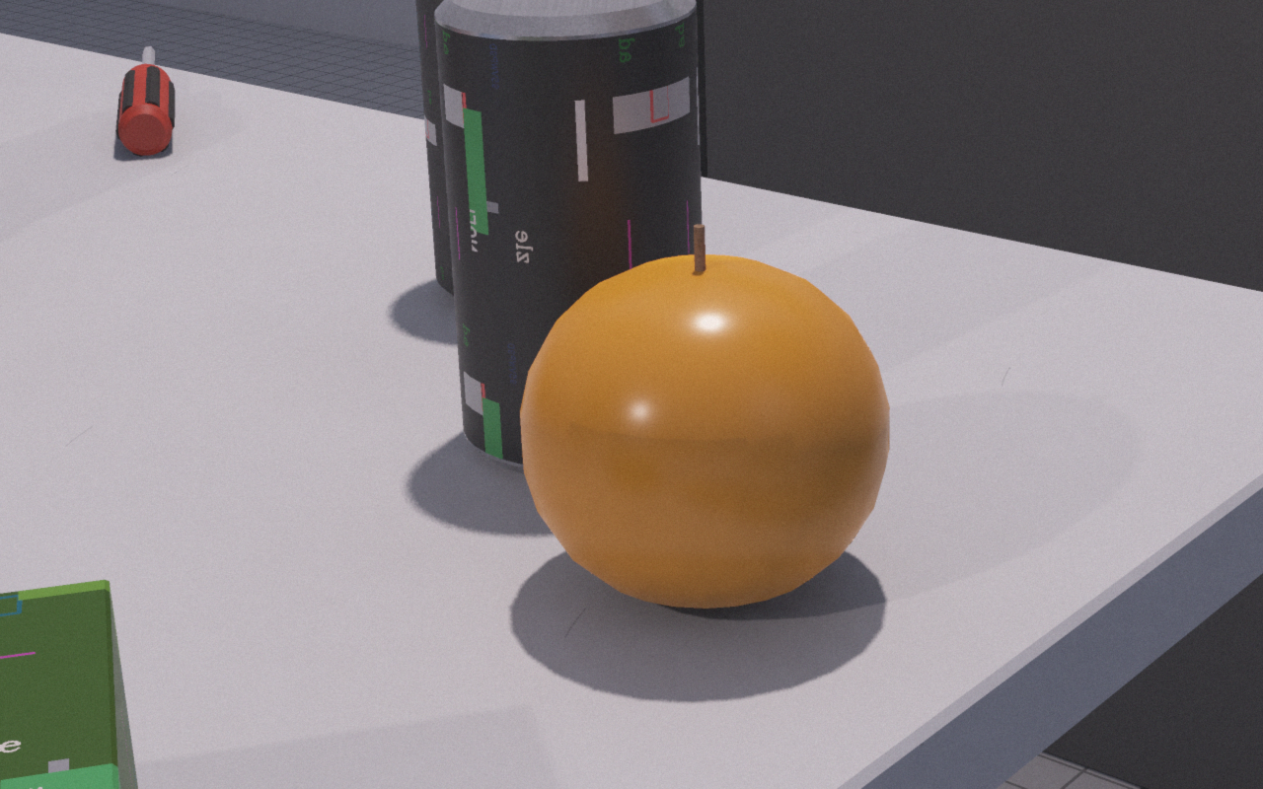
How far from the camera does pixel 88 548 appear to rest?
0.556 metres

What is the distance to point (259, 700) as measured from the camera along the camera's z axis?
1.584ft

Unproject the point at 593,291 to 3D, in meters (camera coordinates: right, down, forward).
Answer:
(-0.009, -0.023, 0.505)

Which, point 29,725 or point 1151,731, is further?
point 1151,731

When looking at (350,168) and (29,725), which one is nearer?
(29,725)

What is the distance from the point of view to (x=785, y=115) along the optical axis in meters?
2.032

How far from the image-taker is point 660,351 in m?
0.476

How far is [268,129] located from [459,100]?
37.8 centimetres

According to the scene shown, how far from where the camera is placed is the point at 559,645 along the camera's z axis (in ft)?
1.643

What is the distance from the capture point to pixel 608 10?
0.541 m

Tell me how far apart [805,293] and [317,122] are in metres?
0.467

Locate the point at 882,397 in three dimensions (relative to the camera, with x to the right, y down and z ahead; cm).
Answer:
(5.6, 0.1, 50.0)

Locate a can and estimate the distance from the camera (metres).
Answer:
(557,173), 0.548 metres

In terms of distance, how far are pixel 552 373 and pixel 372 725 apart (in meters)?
0.085

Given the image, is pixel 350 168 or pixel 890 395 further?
pixel 350 168

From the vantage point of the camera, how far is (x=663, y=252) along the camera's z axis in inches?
22.25

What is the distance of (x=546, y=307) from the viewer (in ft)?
1.843

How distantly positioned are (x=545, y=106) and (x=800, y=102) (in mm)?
1497
